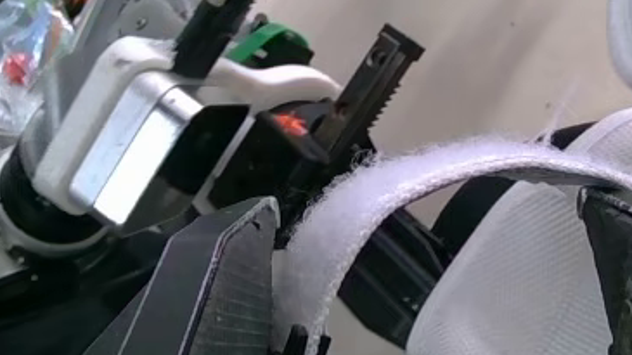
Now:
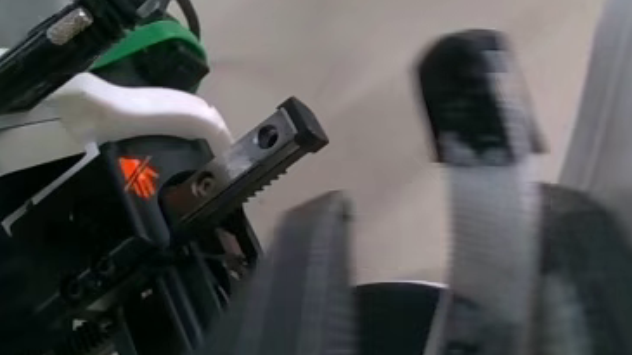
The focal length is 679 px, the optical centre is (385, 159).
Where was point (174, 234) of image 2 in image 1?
[330, 154]
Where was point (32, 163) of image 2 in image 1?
[221, 102]
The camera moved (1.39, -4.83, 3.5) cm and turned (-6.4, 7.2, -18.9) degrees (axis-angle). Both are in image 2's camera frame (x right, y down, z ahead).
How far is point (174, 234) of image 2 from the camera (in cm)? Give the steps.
Match in image 1: (330, 154)
Lens distortion: small
Corrected for the turn = (330, 154) rotated by (6.4, -7.2, 18.9) degrees = (261, 46)
Shift in y = 46 - 234 = -188 px
Pixels from centre = 46 - 159 = -113 px
Depth = (focal length × move down - pixels from centre × move ahead) / shift = (679 × (-4.83) - (-113) × 3.5) / (-188) = (-3279.57 - (-395.5)) / (-188) = -2884.07 / (-188) = 15.3 cm
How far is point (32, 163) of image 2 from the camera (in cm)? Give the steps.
Match in image 1: (221, 102)
Lens distortion: small
Corrected for the turn = (221, 102) rotated by (6.4, -7.2, 18.9) degrees = (167, -46)
Shift in y = -46 - 163 = -209 px
Pixels from centre = -46 - 159 = -205 px
Depth = (focal length × move down - pixels from centre × move ahead) / shift = (679 × (-4.83) - (-205) × 3.5) / (-209) = (-3279.57 - (-717.5)) / (-209) = -2562.07 / (-209) = 12.3 cm
